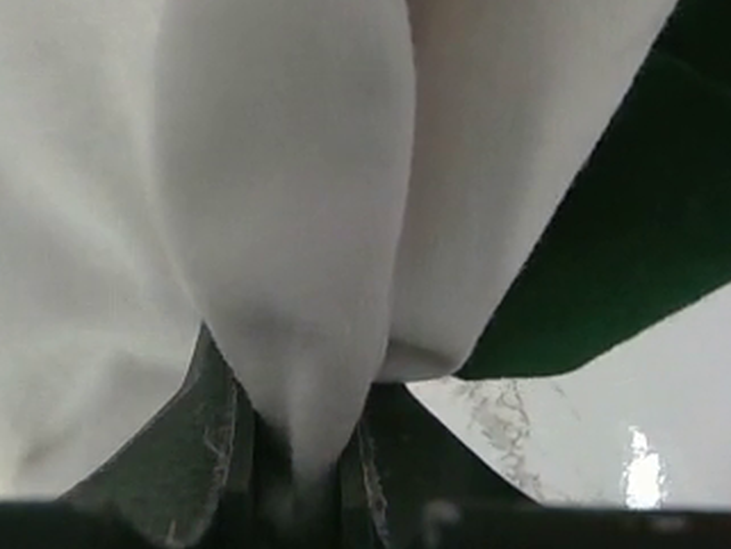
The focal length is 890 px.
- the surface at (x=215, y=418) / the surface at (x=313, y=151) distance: 36 millimetres
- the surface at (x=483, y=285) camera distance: 142 millimetres
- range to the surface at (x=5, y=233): 197 millimetres
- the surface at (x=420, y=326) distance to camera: 135 millimetres
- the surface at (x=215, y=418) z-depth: 98 millimetres
